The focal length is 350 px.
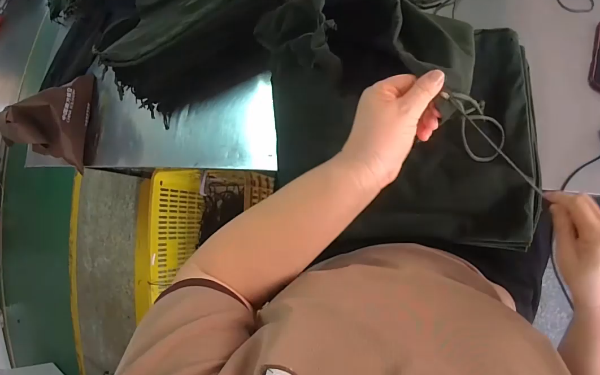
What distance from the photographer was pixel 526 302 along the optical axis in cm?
42.3

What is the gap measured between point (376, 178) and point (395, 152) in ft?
0.097

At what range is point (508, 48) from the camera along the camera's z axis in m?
0.381

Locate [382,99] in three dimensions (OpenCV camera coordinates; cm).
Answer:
(7.6, -8.4, 31.3)

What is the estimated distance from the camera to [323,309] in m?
0.262

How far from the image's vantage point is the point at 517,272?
1.390 feet

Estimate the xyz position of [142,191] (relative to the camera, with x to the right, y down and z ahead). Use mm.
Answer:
(-739, 9, 1500)

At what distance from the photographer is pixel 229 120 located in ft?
2.111

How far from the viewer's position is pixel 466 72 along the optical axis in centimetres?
33.1

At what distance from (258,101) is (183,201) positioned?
0.760 meters

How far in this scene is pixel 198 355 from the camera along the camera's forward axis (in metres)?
0.210

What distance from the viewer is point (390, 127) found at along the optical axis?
30.2cm

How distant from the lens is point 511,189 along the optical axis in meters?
0.396

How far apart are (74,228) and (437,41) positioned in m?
2.129

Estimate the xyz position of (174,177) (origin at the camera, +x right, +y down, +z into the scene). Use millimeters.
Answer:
(-437, -36, 1149)

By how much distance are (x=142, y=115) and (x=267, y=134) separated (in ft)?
1.145
